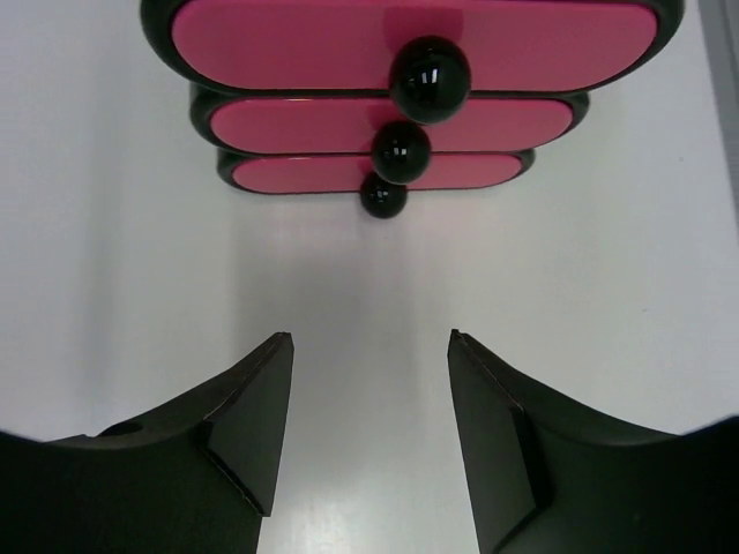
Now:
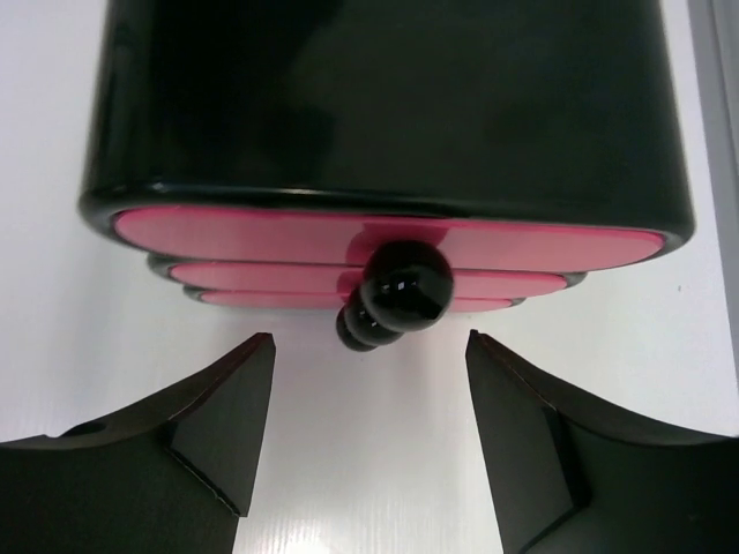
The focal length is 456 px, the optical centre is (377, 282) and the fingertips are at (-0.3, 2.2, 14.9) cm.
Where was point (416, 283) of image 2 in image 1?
[437, 73]
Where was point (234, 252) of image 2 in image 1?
[272, 75]
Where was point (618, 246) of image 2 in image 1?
[618, 37]
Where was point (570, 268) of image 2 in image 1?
[576, 85]
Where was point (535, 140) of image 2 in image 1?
out of view
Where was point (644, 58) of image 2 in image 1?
out of view
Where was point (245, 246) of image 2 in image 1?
[281, 63]
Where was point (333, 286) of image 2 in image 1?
[357, 137]
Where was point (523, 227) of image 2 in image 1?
[531, 6]
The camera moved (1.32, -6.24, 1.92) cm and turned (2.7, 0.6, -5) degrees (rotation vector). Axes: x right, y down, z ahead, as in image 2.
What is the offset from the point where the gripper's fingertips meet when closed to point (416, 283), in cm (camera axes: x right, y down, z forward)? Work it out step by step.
In image 1: (437, 73)
Lens distortion: small
Corrected for the turn = (437, 73) rotated by (-2.7, -0.6, 5) degrees = (448, 104)
Disparity in y = 104 − 283 = -179 px
Pixels from centre = 104 − 282 = -178 px
Depth = (focal length × move down − pixels from centre × move ahead) / disparity = (456 × (-6.24) − (-178) × 1.92) / (-179) = (-2845.44 − (-341.76)) / (-179) = -2503.68 / (-179) = 14.0 cm
Right of the camera = (x − centre x) × depth / focal length = (416 − 377) × 14.0 / 456 = 1.2 cm
Down from the camera = (y − centre y) × depth / focal length = (283 − 282) × 14.0 / 456 = 0.0 cm
Offset = (right, down, depth) − fingertips = (1.2, 0.0, 14.0) − (-0.3, 2.2, 14.9) = (1.5, -2.2, -0.9) cm
Is that point where the fingertips would close? no
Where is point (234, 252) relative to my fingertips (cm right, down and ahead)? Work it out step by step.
In image 1: (272, 75)
Lens distortion: small
Corrected for the turn = (272, 75) rotated by (-2.7, -0.6, 5) degrees = (286, 92)
Disparity in y = 92 − 252 = -160 px
Pixels from centre = 92 − 282 = -190 px
Depth = (focal length × move down − pixels from centre × move ahead) / disparity = (456 × (-6.24) − (-190) × 1.92) / (-160) = (-2845.44 − (-364.8)) / (-160) = -2480.64 / (-160) = 15.5 cm
Right of the camera = (x − centre x) × depth / focal length = (234 − 377) × 15.5 / 456 = -4.9 cm
Down from the camera = (y − centre y) × depth / focal length = (252 − 282) × 15.5 / 456 = -1.0 cm
Offset = (right, down, depth) − fingertips = (-4.9, -1.0, 15.5) − (-0.3, 2.2, 14.9) = (-4.6, -3.2, 0.6) cm
Is that point where the fingertips would close? no
